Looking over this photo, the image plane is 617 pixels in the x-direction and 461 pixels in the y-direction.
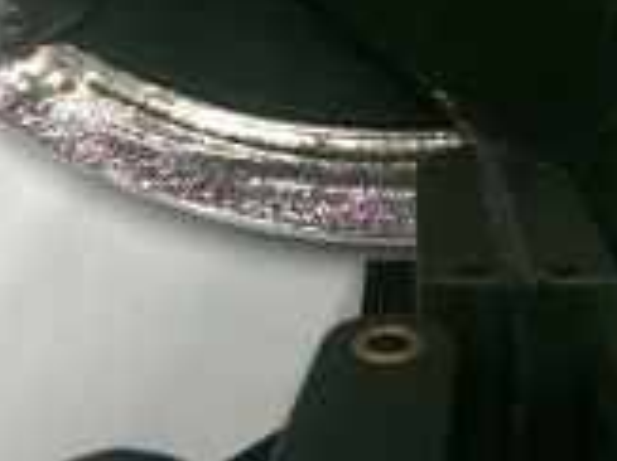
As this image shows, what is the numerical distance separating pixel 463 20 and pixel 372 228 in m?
0.030

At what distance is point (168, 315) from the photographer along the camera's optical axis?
0.113 metres

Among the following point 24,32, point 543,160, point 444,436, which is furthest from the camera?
point 24,32

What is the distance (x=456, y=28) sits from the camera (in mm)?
104

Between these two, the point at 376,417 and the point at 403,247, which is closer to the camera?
the point at 376,417

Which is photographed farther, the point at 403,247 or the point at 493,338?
the point at 403,247

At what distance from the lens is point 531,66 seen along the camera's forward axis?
3.91 inches

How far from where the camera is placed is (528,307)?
72mm

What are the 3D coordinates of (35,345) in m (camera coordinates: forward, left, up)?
(0.115, 0.035, -0.015)

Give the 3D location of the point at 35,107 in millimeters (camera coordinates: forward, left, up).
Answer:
(114, 35, 16)

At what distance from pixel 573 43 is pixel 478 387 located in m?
0.048

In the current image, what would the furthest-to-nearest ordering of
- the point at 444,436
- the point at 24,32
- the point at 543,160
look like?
the point at 24,32, the point at 543,160, the point at 444,436

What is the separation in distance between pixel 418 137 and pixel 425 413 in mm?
47

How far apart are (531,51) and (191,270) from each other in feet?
0.178

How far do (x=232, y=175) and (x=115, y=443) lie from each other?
3.7cm

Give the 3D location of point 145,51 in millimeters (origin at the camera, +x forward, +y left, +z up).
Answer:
(112, 21, 24)

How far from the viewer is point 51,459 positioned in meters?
0.107

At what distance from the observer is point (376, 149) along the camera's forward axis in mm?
103

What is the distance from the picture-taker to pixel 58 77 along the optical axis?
114mm

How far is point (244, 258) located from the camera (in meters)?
0.112

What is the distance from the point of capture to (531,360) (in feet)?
0.240

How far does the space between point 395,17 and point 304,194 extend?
0.027 meters
